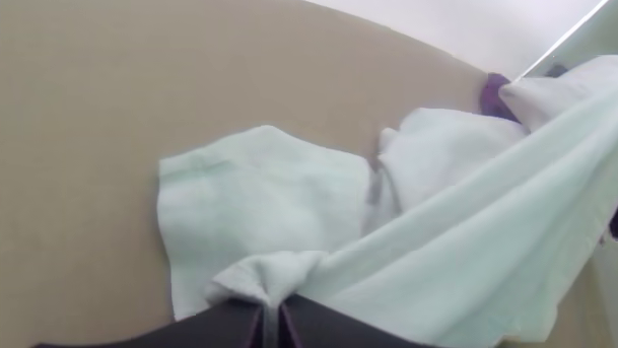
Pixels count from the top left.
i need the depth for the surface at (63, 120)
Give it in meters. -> 0.177
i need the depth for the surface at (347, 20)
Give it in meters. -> 0.437
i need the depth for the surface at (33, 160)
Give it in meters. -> 0.154
